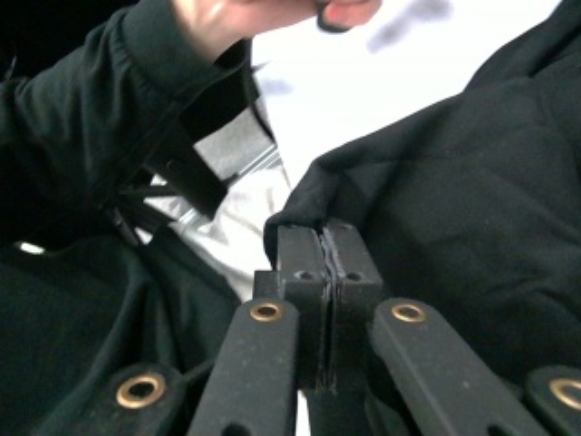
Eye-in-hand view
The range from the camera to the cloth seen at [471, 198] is 6 inches.
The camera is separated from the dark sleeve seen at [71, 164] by 14 inches.
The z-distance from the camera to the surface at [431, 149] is 7 inches.
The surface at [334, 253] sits 4 inches from the camera.
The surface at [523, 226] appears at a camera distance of 5 inches.
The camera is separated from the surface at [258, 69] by 14 inches.
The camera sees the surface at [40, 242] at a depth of 16 inches.
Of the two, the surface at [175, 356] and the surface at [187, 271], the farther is the surface at [187, 271].
